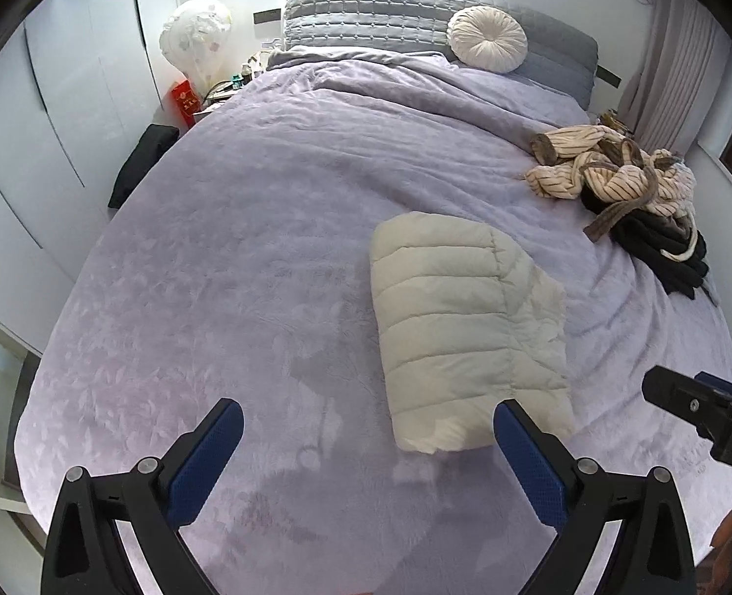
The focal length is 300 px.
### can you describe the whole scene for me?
it's a bedroom with a big bed covered in a soft greyish-purple spread, with a folded cream quilted item lying on it. a round pleated cushion sits by the grey headboard, and there's a braided bundle and dark fabric on the right side. black and blue gripper fingers show at the bottom, with white cabinets on the left and a curtain on the right.

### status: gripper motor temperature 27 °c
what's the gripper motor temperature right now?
the gripper motor is at 27 °c.

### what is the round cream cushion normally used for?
decoration or leaning on

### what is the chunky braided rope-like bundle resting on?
it's on the bed, partly on top of some dark folded fabric.

### what is distance between the surface at (498, 477) and the bed located at (217, 273)
I need it in centimeters. Tell me briefly.
Around 48.3 cm.

